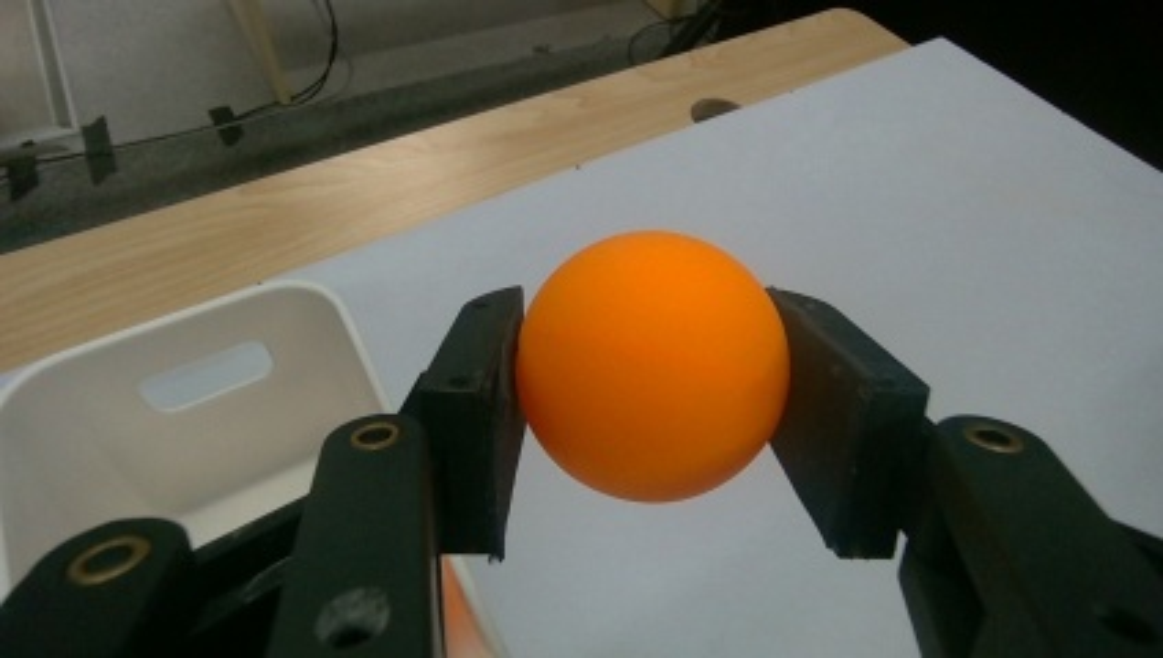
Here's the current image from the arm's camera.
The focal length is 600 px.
Is the breadth of the small round orange plastic ball smaller than 3 centimetres? Return JSON.
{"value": false}

Along the viewing direction, how far away is the small round orange plastic ball? (in cm) A rough figure will do. Return JSON.
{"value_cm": 8}

